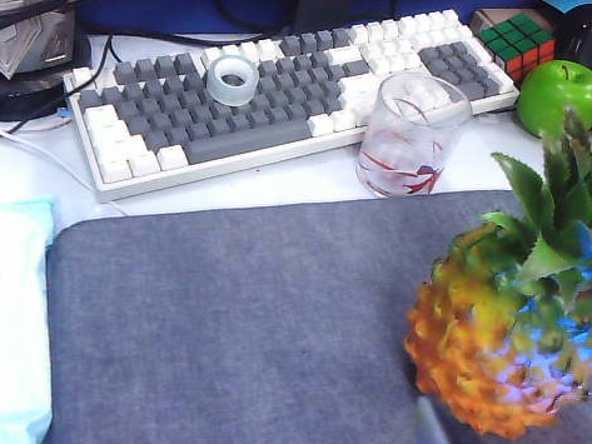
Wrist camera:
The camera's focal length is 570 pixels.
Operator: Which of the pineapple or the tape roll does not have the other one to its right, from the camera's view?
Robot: the pineapple
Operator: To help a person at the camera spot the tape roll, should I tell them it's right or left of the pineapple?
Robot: left
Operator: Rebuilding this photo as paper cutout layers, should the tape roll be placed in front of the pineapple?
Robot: no
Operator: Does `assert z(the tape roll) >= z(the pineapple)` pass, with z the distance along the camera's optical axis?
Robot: yes
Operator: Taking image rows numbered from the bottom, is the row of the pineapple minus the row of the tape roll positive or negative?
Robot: negative
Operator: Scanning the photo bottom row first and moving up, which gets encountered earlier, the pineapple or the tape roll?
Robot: the pineapple
